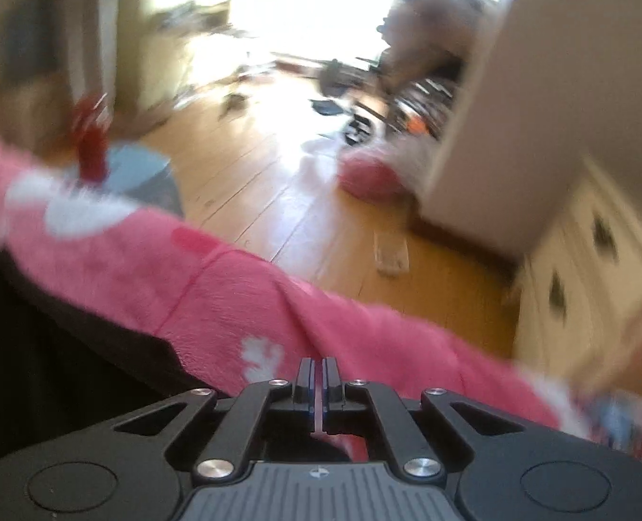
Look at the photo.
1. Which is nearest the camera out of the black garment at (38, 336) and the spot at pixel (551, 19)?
the black garment at (38, 336)
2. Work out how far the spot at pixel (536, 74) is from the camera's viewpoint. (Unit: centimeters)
75.8 centimeters
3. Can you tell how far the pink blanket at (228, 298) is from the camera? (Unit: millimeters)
239 millimeters
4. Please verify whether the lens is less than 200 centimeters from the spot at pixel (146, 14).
yes
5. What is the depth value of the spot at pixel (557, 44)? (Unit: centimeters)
67.6 centimeters
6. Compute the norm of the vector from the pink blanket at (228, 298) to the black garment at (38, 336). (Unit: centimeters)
13.8 centimeters
